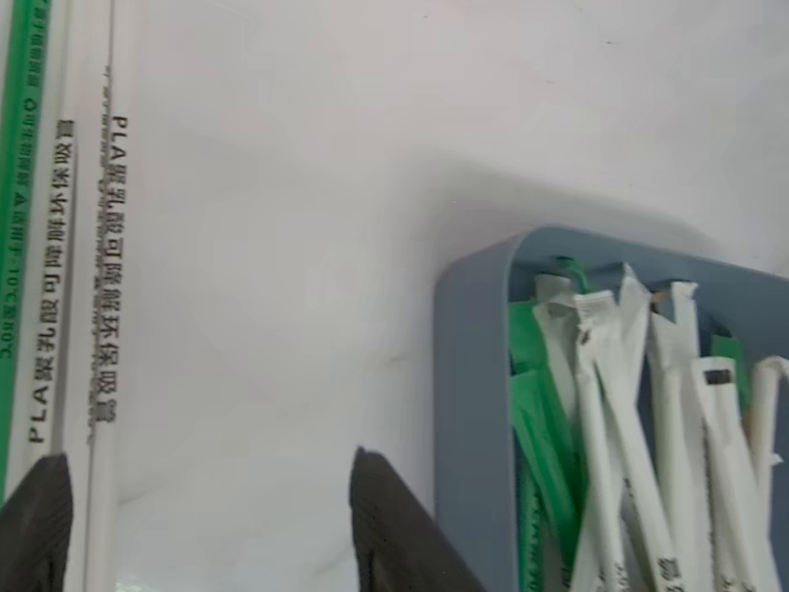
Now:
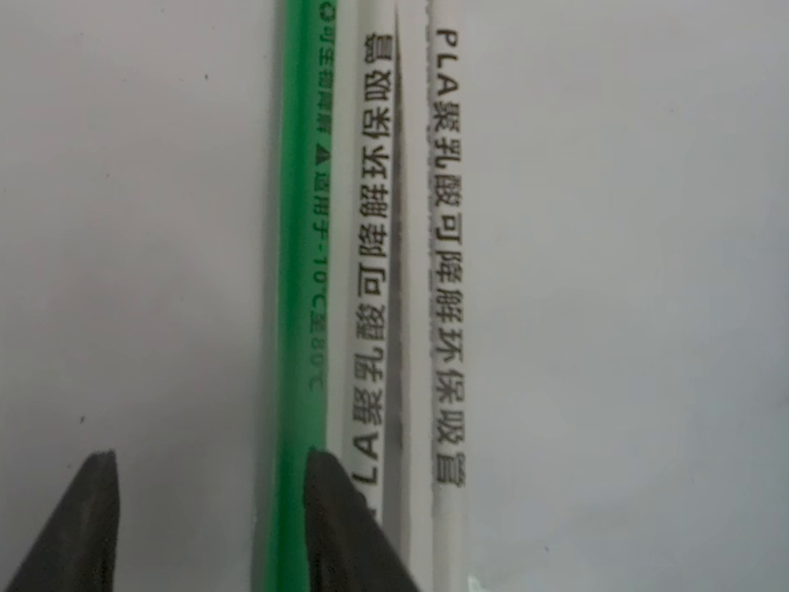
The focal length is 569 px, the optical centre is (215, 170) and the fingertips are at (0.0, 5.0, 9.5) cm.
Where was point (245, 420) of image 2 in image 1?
out of view
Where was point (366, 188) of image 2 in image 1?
[50, 221]
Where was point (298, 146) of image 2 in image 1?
[4, 195]
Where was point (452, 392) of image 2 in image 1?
[108, 359]
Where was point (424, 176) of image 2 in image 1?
[95, 213]
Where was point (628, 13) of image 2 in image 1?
[258, 106]
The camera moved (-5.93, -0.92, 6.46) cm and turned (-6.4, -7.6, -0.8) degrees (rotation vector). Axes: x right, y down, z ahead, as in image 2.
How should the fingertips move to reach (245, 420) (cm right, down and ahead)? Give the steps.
Match in image 1: out of view, so can't triangulate
Depth ~ 11.2 cm
Right of the camera ~ 0.6 cm
Down from the camera ~ 4.6 cm
Offset = (right, down, depth) - fingertips = (0.6, 4.6, 11.2) - (0.0, 5.0, 9.5) = (0.6, -0.4, 1.7) cm
If I closed now, would that point be between the fingertips? no
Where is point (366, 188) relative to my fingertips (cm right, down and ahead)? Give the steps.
Match in image 1: (50, 221)
Lens distortion: small
With the camera's turn undone = (50, 221) rotated by (6.4, 7.6, 0.8) degrees = (129, 155)
Disparity in x = 129 - 366 = -237 px
Pixels from centre = 129 - 215 = -86 px
Depth = (focal length * move right - pixels from centre * move ahead) / disparity = (569 * (-5.93) - (-86) * 6.46) / (-237) = (-3374.17 - (-555.56)) / (-237) = -2818.61 / (-237) = 11.9 cm
Right of the camera = (x - centre x) * depth / focal length = (366 - 215) * 11.9 / 569 = 3.2 cm
Down from the camera = (y - centre y) * depth / focal length = (188 - 170) * 11.9 / 569 = 0.4 cm
Offset = (right, down, depth) - fingertips = (3.2, 0.4, 11.9) - (0.0, 5.0, 9.5) = (3.2, -4.6, 2.4) cm
If I closed now, would that point be between the fingertips? no
